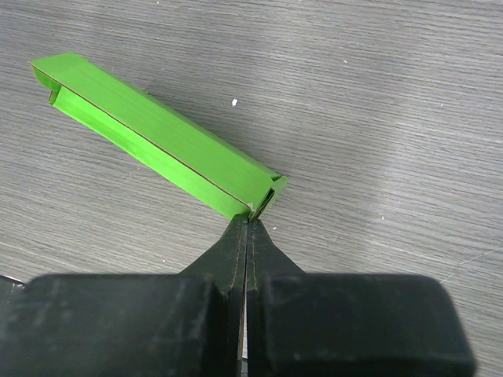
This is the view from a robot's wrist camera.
the paper box depth from viewpoint ... 0.140m
the paper box major axis length ... 0.128m
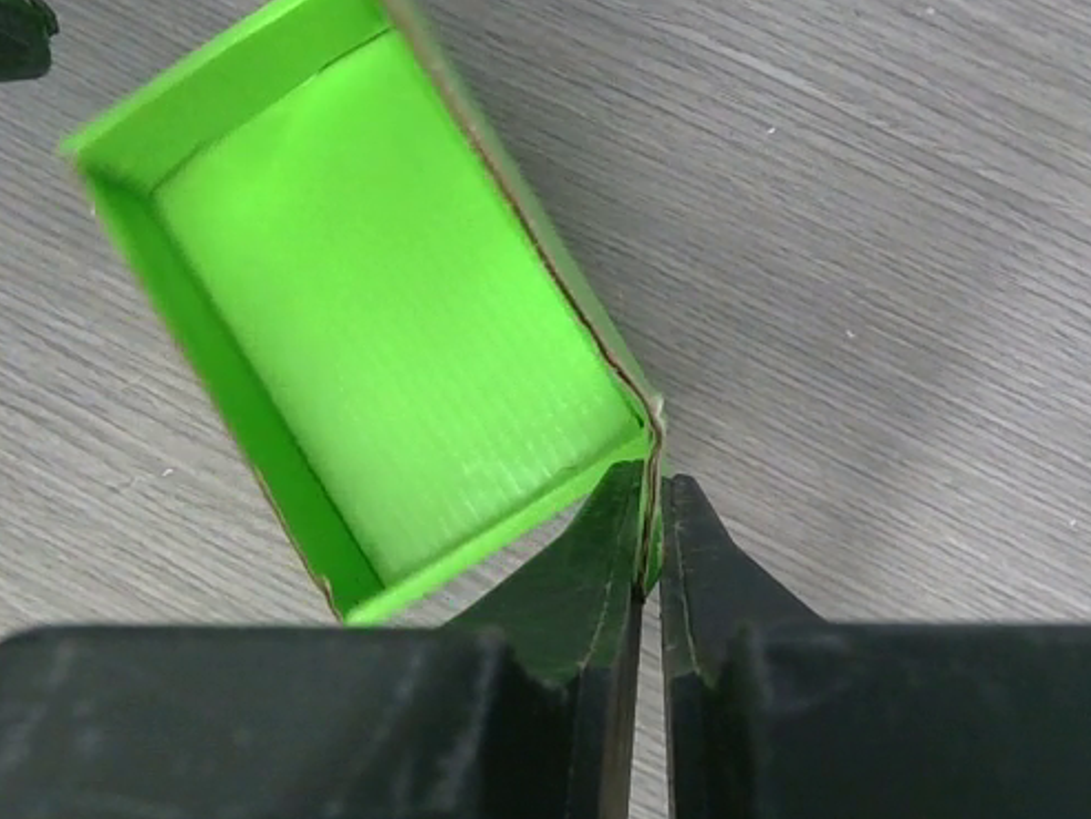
the box depth from viewpoint ... 0.208m
the box major axis length ... 0.129m
